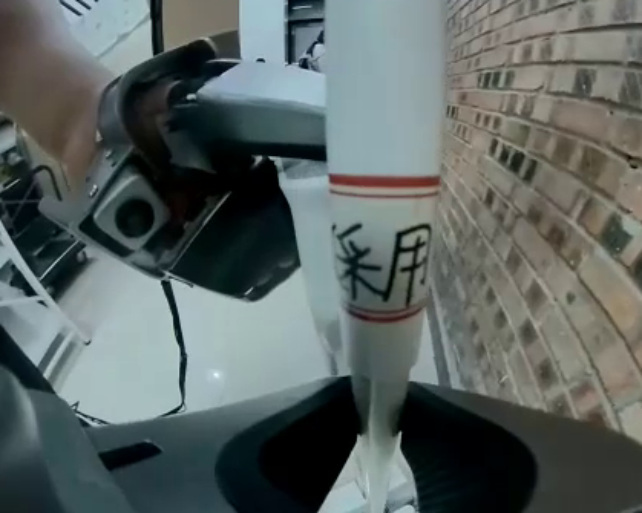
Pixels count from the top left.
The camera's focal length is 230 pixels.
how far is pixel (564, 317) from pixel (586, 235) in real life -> 5.2 inches
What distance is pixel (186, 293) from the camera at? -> 48.2 inches
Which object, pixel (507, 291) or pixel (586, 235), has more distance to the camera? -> pixel (507, 291)
